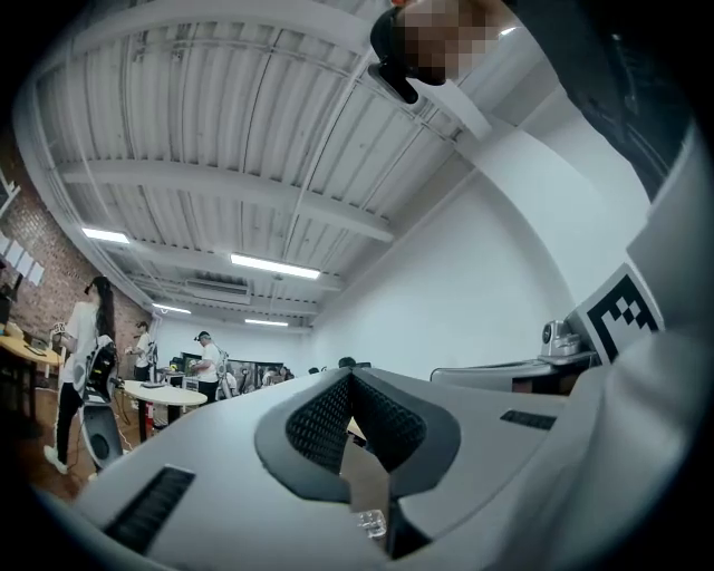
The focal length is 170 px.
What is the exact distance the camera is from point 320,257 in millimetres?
3155

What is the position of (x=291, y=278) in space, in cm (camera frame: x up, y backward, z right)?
(12.0, -325.7, -129.4)

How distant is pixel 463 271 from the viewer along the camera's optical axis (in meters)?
1.556

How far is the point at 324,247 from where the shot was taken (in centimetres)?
289.8

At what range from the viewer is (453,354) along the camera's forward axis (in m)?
1.507

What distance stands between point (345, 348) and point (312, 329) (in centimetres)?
222.5

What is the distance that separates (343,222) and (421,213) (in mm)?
1009

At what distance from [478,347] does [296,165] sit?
2.635 m

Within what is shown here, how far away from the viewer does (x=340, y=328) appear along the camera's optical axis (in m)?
3.679

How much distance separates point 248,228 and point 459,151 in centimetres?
296.5

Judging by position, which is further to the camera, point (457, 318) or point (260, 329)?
point (260, 329)

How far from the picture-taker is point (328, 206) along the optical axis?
193.5 centimetres

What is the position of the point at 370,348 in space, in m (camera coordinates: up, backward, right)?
(-1.075, -2.694, 0.247)

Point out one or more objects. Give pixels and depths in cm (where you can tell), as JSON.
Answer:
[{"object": "white wall", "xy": [468, 279], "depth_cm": 150.5}, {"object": "round white table", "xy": [166, 394]}]

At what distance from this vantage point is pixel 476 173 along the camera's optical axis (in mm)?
1410

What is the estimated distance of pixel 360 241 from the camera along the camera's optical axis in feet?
9.391

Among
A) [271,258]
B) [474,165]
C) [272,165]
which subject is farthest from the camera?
[271,258]

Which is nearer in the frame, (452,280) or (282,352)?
(452,280)
